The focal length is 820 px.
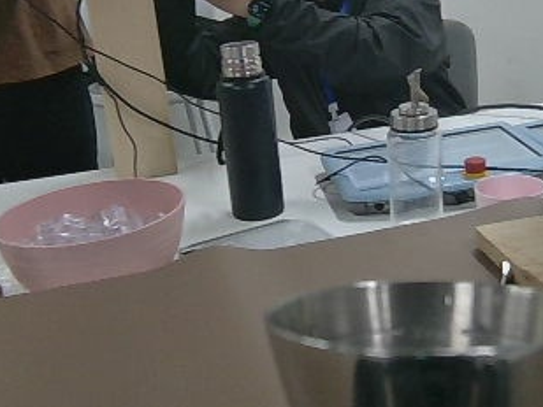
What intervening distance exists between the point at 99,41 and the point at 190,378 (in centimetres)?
78.4

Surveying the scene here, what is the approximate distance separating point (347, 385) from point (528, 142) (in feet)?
3.449

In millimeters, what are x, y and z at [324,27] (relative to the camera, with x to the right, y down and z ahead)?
(91, -305, 1401)

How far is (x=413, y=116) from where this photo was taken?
848 mm

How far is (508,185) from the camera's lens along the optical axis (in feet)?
2.825

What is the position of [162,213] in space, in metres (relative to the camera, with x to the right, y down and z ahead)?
(-0.120, 0.010, 0.930)

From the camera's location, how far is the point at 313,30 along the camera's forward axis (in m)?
1.397

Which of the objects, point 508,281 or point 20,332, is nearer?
point 508,281

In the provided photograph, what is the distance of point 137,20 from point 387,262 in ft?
2.273

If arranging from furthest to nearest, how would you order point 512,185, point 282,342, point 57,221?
point 57,221, point 512,185, point 282,342

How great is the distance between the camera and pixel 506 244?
619mm

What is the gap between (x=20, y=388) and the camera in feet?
1.808

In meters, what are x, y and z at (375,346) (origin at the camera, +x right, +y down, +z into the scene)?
(0.024, 0.033, 0.187)

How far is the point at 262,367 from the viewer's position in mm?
535

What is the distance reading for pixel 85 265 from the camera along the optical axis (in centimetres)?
80.1

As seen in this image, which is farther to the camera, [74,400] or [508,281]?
[508,281]

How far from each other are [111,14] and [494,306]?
1.093 metres

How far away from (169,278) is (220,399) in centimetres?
18.5

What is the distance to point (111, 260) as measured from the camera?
0.808 metres

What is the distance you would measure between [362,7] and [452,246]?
0.996 m

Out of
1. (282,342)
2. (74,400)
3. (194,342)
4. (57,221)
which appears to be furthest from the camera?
(57,221)

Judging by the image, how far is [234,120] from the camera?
1.021 metres

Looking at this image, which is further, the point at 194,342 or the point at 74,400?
the point at 194,342
